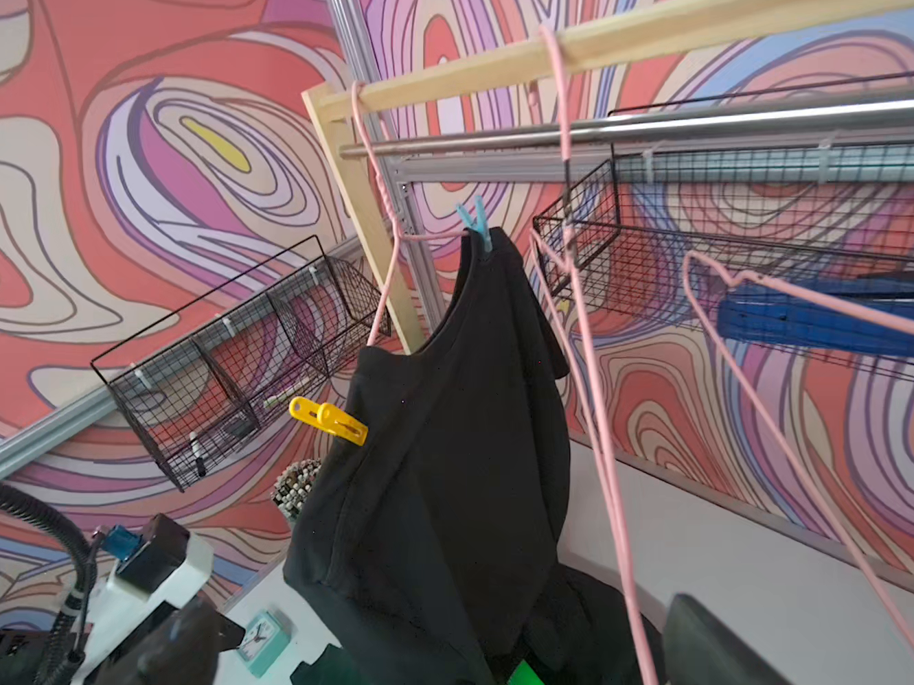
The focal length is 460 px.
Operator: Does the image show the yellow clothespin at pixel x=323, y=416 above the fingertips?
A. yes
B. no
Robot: A. yes
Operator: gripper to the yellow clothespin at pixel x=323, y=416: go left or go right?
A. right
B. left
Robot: B. left
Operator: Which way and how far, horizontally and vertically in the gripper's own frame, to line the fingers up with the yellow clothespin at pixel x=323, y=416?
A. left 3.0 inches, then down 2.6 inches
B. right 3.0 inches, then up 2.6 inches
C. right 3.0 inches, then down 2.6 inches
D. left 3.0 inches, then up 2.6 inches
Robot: A. left 3.0 inches, then down 2.6 inches
